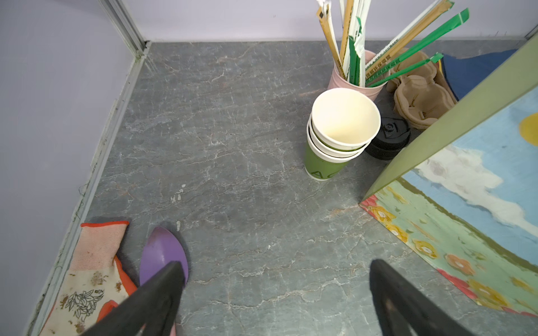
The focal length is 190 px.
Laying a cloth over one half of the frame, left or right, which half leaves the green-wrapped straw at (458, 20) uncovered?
Left.
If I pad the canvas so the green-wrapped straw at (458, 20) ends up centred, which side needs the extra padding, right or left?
Right.
